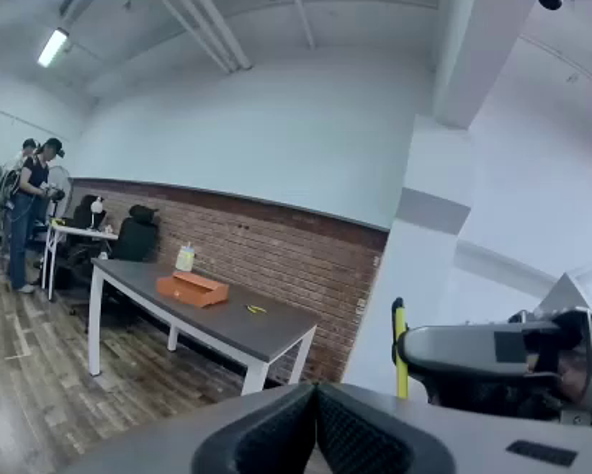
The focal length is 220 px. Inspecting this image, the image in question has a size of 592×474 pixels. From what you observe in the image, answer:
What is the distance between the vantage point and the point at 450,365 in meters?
0.092

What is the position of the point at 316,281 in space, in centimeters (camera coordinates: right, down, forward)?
(14.2, 31.5, 151.0)

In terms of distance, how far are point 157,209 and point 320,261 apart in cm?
170.8

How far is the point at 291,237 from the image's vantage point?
1630 millimetres

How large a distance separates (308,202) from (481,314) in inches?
54.03

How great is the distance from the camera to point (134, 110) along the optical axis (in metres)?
2.517

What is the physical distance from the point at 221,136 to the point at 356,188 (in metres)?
1.287

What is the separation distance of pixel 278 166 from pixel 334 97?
0.731 m

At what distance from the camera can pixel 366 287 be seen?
1404mm

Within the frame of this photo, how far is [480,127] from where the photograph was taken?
116.3 cm

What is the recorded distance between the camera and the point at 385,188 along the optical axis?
54.23 inches

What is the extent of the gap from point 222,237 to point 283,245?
0.556m

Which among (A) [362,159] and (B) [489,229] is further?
(A) [362,159]

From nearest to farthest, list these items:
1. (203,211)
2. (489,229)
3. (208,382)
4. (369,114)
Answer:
(489,229)
(208,382)
(369,114)
(203,211)

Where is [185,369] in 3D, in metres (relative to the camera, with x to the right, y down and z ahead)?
(-0.876, 0.980, 1.377)

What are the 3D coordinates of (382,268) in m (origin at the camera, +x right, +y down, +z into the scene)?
(0.511, 0.177, 1.215)

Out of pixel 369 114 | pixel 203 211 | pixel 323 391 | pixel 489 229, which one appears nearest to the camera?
pixel 323 391

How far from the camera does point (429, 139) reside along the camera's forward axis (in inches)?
45.17

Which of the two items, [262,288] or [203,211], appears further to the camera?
[203,211]

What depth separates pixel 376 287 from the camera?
47.25 inches

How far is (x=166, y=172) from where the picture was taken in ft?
6.621

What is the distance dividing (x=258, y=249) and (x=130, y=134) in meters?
2.467

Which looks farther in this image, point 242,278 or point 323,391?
point 242,278
